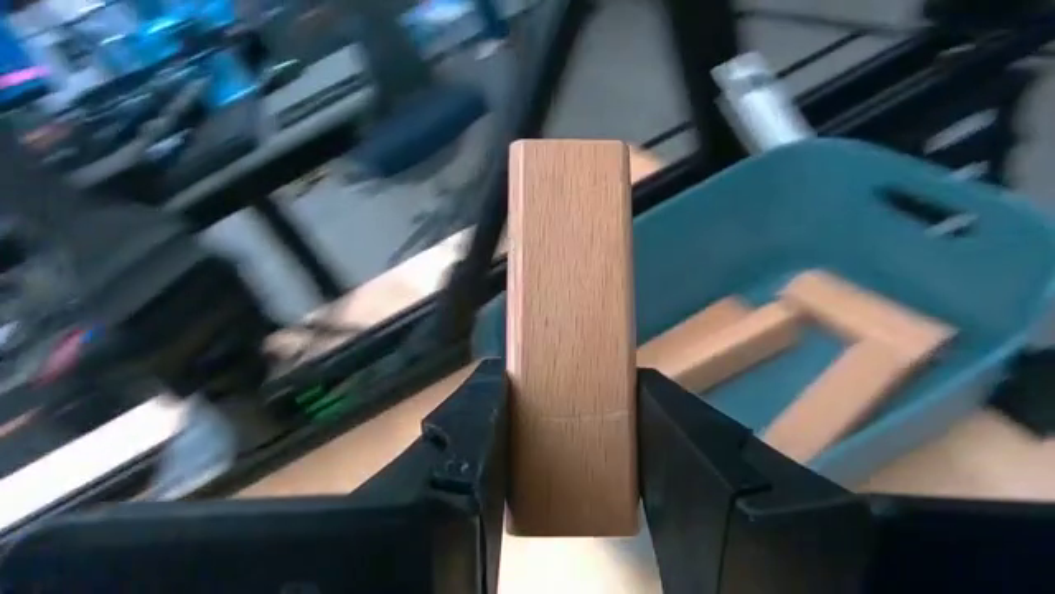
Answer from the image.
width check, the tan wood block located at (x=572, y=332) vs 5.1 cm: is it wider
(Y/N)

N

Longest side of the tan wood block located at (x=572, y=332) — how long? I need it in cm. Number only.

7.3

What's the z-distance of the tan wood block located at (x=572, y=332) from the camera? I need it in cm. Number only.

9.6

